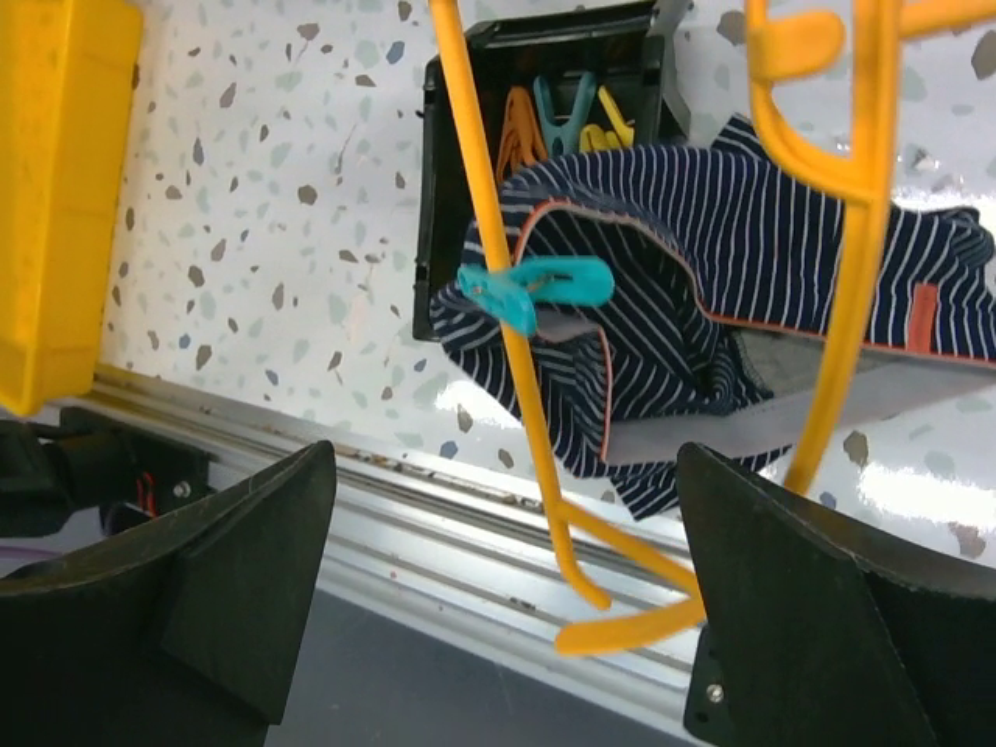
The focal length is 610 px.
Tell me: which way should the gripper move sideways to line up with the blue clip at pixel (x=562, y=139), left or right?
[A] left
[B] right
[B] right
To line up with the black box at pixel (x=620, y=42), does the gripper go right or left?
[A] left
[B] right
[B] right
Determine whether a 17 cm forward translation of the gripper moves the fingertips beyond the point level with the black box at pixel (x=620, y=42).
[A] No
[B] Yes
[A] No
